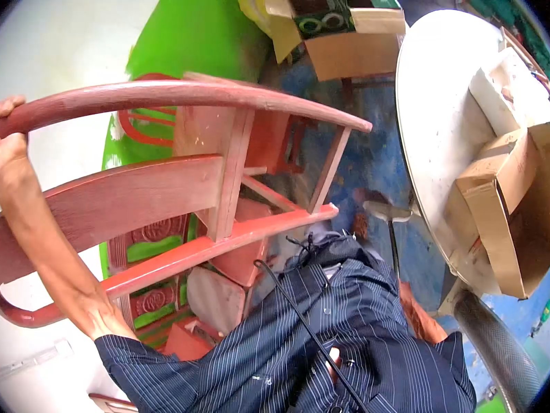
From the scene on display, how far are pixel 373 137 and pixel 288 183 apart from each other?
606mm

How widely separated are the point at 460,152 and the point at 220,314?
139.8 centimetres

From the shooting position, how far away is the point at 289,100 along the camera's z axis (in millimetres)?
319

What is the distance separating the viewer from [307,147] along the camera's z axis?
1268 millimetres

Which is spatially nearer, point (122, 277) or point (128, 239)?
point (122, 277)

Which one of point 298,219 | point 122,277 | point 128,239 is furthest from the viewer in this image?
point 128,239

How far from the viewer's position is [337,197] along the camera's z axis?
125.2 cm

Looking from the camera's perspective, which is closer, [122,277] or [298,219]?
[122,277]

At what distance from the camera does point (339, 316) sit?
285 millimetres

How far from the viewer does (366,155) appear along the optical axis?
1.16 meters

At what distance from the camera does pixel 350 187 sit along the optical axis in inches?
47.93

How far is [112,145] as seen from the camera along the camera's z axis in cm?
59.9

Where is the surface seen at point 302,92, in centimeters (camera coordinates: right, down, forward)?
(18.1, -74.6, 122.8)

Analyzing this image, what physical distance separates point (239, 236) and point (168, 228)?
0.69m

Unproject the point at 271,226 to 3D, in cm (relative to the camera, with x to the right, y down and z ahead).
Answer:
(-0.7, 4.7, 49.3)

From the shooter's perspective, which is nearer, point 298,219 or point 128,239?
point 298,219

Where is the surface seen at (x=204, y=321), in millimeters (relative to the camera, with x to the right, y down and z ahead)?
(-458, 751, 1182)

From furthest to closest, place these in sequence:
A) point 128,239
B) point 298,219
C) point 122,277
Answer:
point 128,239 > point 298,219 > point 122,277

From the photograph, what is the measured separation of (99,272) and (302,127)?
130.8cm

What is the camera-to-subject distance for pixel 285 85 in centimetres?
120.3

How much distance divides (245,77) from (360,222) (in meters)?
1.18

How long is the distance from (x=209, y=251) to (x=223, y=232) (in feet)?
0.15

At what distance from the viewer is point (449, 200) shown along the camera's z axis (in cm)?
44.5
